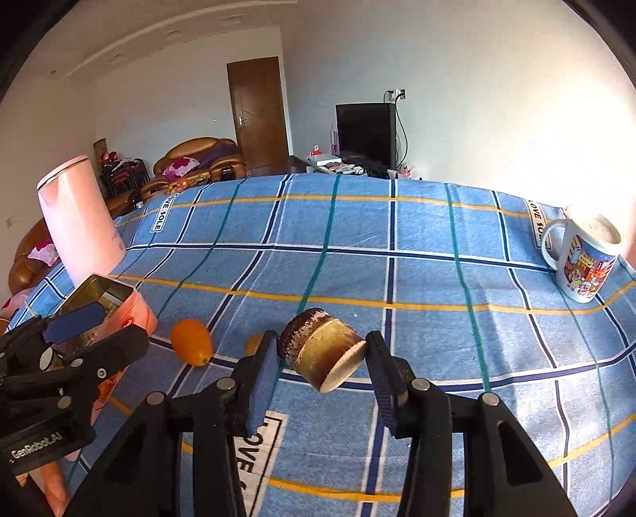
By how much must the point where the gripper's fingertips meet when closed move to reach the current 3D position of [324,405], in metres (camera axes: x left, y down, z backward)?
(-0.001, 0.051, -0.017)

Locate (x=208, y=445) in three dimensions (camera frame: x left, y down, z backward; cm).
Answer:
(3.0, 4.6, -4.8)

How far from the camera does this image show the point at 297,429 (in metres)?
0.133

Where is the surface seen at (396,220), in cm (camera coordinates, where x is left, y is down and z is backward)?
(-9.3, -6.6, -28.6)

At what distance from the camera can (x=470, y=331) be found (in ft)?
0.576

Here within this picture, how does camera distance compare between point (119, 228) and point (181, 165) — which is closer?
point (119, 228)

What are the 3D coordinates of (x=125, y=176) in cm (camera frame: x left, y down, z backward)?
(301.2, -149.6, -261.7)

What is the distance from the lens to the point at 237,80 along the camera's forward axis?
2985mm

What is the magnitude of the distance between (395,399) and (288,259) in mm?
224

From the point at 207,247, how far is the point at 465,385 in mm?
336

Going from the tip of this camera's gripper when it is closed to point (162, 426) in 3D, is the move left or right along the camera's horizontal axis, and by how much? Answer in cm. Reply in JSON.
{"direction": "left", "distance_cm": 4.9}

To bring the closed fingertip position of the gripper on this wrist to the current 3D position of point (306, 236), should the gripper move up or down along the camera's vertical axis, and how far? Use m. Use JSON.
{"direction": "up", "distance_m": 0.082}

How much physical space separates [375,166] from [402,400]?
1711 millimetres

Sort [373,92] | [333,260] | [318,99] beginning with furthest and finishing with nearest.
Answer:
[318,99], [373,92], [333,260]

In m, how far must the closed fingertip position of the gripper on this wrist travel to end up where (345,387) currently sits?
0.052

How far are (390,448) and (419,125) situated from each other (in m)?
1.584

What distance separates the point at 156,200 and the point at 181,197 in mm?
86

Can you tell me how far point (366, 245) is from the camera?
0.278 m

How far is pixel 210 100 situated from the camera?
9.727 ft

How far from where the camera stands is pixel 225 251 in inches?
11.96

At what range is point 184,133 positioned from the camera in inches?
121.47

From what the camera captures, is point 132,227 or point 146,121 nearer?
point 132,227

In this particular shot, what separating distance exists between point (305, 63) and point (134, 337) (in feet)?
11.585

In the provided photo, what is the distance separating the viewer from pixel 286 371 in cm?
16.9

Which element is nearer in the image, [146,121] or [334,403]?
[334,403]

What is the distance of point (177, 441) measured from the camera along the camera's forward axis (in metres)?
0.055

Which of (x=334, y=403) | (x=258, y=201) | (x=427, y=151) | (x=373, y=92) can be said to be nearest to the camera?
(x=334, y=403)
